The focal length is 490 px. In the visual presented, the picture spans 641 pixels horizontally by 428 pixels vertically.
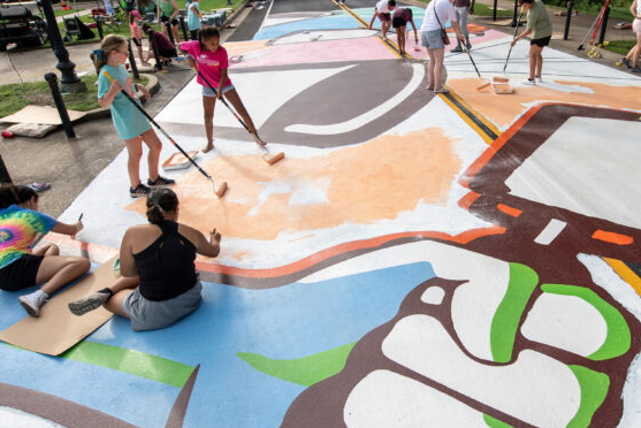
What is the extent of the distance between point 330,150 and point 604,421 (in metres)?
5.01

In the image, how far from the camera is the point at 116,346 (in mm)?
3948

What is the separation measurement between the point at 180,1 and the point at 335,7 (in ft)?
63.0

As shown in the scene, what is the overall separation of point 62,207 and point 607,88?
8876 millimetres

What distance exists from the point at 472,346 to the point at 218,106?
7.54 metres

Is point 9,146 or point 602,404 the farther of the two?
point 9,146

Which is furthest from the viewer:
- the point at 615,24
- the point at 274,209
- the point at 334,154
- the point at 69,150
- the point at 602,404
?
the point at 615,24

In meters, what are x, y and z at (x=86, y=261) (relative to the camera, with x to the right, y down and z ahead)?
(-2.01, 0.43, 4.78)

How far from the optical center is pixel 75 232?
16.3 ft

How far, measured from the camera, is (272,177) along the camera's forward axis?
6.33 m

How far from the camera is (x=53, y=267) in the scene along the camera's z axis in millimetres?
4714

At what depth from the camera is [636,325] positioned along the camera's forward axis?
10.6 ft

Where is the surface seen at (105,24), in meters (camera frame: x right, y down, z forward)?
(-8.83, -8.01, 22.60)

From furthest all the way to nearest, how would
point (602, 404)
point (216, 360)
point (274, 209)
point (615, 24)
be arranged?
point (615, 24), point (274, 209), point (216, 360), point (602, 404)

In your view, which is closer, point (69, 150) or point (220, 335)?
point (220, 335)

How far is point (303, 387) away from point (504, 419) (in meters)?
1.29

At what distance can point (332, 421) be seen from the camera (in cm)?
300

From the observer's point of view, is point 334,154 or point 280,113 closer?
point 334,154

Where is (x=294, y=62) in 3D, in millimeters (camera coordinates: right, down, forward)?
(-569, -3792, 12578)

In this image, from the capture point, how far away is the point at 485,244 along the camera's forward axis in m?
4.39

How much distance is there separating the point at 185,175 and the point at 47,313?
105 inches

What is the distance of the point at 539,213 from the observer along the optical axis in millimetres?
4770

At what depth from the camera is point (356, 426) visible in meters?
2.94
